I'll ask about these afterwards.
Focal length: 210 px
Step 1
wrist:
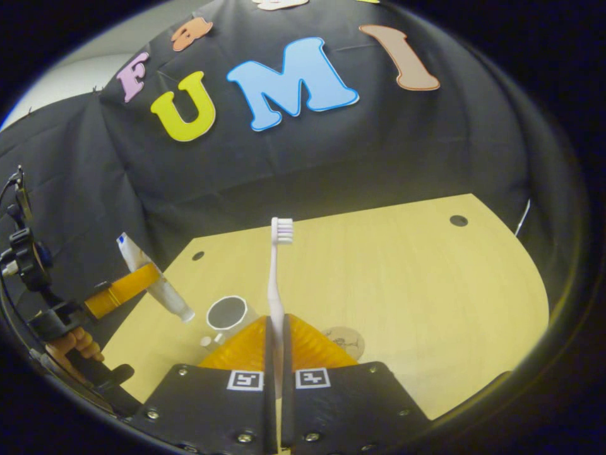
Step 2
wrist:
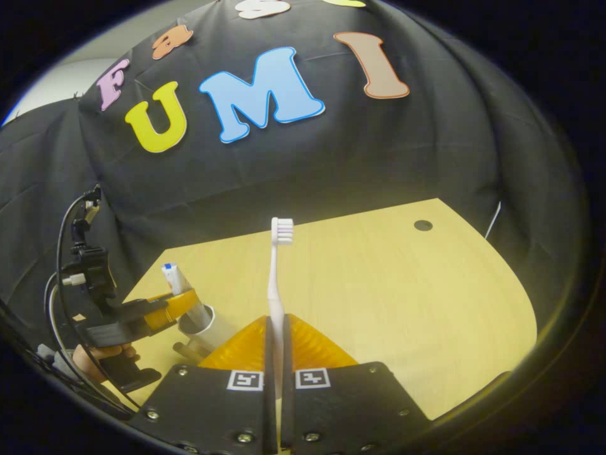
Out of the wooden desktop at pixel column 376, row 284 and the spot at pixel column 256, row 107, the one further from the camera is the spot at pixel column 256, row 107.
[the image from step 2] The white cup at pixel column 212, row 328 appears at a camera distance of 9.3 inches.
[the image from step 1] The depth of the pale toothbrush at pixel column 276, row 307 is 5.5 inches.
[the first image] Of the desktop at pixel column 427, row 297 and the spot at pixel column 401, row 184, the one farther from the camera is the spot at pixel column 401, row 184.
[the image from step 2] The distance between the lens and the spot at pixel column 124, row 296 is 27.5 inches.
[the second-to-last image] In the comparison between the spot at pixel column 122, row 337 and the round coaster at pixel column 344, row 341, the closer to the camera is the round coaster at pixel column 344, row 341.
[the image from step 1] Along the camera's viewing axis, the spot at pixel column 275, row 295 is 5.7 inches out.
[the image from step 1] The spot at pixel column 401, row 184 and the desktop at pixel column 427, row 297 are 16.7 inches apart.
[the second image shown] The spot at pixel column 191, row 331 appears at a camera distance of 10.1 inches.
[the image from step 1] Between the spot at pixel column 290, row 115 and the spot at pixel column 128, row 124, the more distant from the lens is the spot at pixel column 128, row 124.
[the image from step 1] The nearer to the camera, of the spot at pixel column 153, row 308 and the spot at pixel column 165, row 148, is the spot at pixel column 153, row 308.
